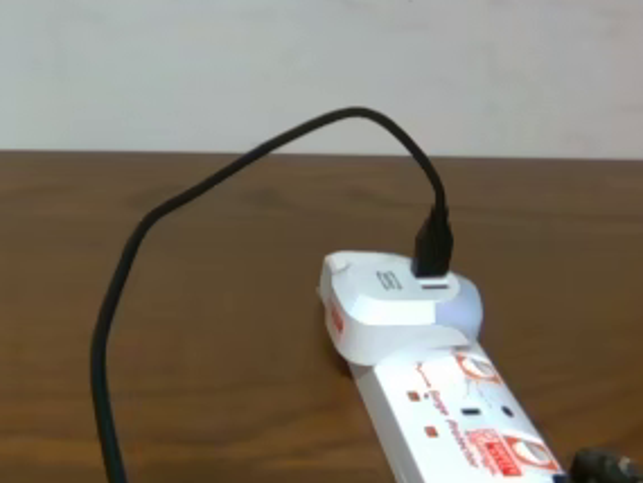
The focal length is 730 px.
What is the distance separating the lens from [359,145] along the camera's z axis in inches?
25.44

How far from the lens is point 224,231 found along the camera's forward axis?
49.9 cm

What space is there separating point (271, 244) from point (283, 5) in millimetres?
200

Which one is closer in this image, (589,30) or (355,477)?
(355,477)

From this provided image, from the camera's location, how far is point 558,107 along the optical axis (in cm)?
67.2

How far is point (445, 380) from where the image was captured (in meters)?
0.35

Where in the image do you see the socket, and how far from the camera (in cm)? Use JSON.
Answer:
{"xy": [447, 434], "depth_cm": 32.5}

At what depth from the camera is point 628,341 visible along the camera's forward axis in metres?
0.45

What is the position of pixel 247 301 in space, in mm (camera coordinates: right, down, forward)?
(-45, 35, 431)

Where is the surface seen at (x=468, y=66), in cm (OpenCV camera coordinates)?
(11.4, -14.1, 63.4)

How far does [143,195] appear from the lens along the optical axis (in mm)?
533

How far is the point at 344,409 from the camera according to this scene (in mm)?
361

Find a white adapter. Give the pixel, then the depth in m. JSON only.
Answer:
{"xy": [386, 294], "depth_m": 0.356}

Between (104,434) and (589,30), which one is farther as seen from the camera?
(589,30)

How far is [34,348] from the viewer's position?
365 mm

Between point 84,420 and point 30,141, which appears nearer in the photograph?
point 84,420

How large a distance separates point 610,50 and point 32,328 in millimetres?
517

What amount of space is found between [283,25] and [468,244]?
0.22m

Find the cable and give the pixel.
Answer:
(100, 380)

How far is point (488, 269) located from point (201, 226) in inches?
7.47
